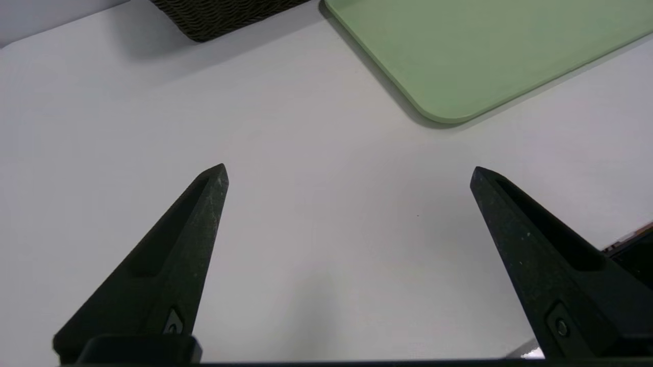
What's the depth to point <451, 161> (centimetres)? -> 29.0 centimetres
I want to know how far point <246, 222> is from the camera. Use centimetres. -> 28.2 centimetres
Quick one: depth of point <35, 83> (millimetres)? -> 409 millimetres
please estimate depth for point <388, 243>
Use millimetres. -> 259 millimetres
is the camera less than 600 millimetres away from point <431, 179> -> yes
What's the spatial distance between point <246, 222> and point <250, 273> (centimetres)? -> 4.5 centimetres
